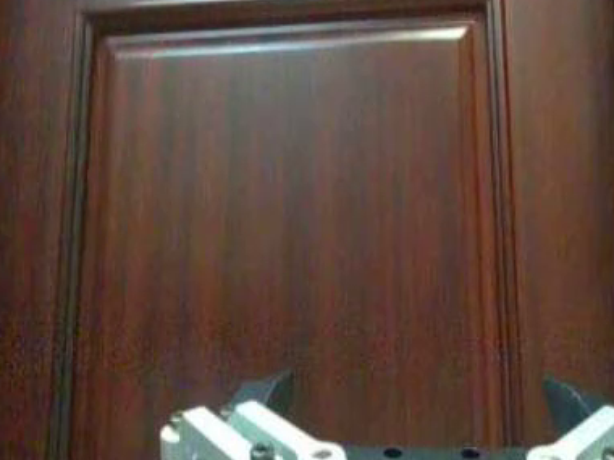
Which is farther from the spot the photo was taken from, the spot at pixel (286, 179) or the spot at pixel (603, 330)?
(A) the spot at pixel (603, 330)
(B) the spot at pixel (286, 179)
B
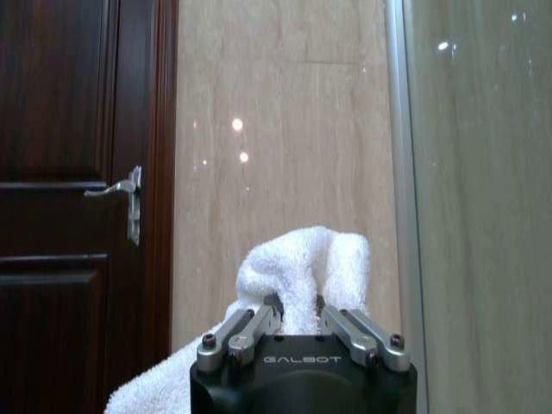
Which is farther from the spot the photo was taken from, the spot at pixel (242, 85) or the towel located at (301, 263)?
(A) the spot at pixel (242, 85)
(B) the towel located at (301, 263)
A
